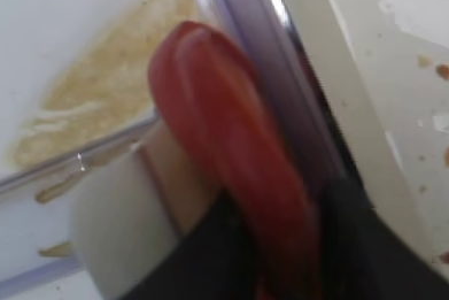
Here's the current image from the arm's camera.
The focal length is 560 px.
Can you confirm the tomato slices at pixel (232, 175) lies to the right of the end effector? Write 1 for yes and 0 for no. 0
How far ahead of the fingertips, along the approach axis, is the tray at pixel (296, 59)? About 4.1 centimetres along the axis.
